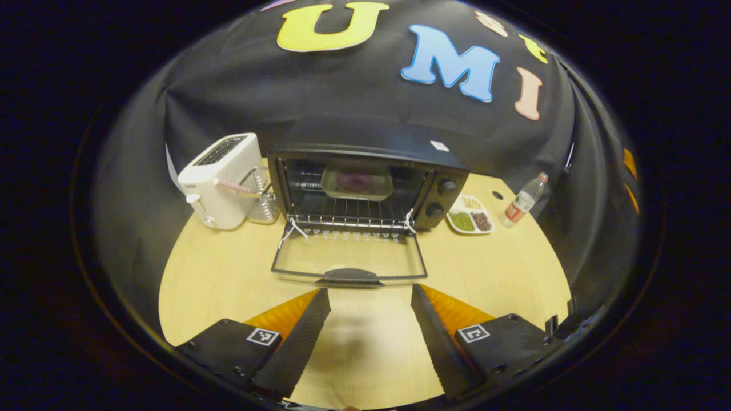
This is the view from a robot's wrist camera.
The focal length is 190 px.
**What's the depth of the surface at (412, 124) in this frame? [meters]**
0.525 meters.

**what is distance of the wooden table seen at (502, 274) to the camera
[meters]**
0.322 meters.

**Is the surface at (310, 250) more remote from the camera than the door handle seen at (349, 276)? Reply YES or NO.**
YES.

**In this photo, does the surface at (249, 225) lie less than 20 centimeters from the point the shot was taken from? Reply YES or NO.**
NO.

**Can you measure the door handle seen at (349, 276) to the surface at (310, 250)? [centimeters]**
11.4 centimeters.

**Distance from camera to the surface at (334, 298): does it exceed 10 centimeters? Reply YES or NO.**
YES.

